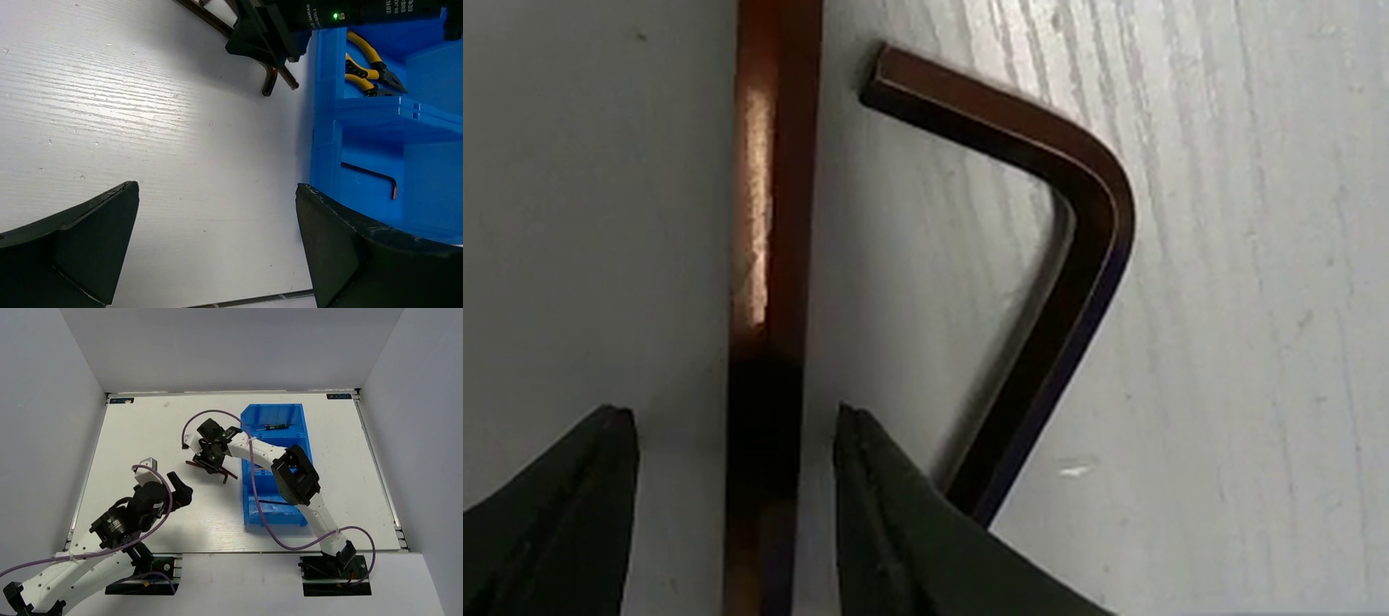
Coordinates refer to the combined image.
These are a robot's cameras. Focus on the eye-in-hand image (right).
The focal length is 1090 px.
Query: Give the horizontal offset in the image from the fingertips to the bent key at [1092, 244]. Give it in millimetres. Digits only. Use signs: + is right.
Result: 47
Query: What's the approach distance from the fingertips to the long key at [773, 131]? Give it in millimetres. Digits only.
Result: 22
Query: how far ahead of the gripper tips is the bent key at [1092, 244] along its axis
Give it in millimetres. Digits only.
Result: 15
